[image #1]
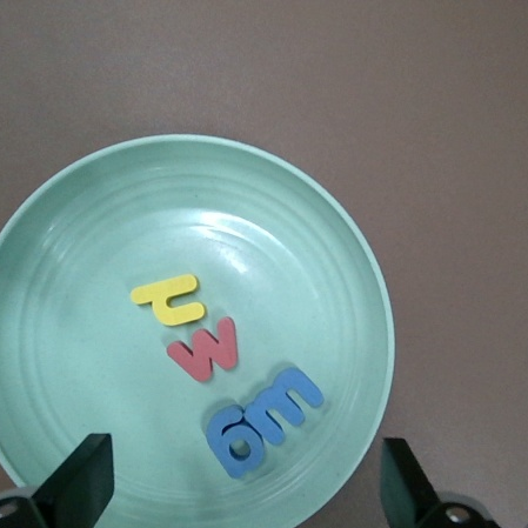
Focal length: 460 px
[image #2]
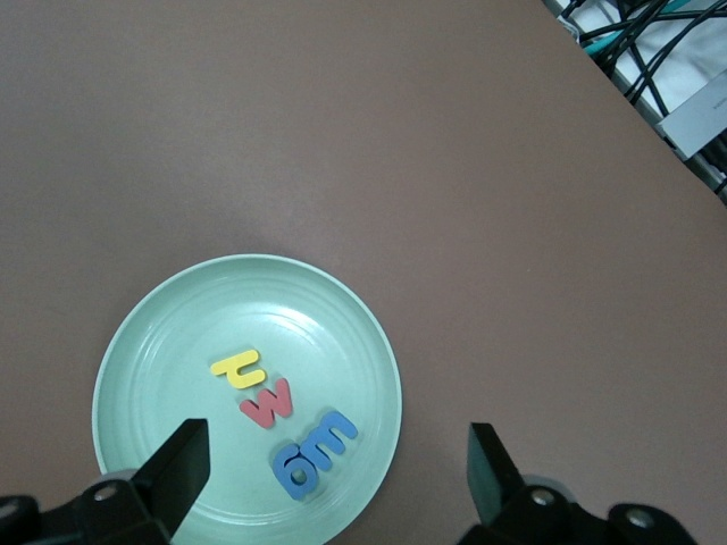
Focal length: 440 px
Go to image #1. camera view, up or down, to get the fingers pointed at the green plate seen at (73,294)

Per the wrist feed, pointing the jaws at the green plate seen at (73,294) needs a move up.

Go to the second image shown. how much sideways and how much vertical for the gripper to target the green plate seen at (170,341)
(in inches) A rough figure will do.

To aim the arm at the green plate seen at (170,341), jog it 5 inches to the left and 0 inches up.

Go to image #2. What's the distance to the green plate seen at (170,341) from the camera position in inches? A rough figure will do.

Along the camera's viewing axis, the green plate seen at (170,341) is 12 inches out.

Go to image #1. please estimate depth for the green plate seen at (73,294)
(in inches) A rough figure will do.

From where the picture was taken, the green plate seen at (73,294) is about 9 inches away.

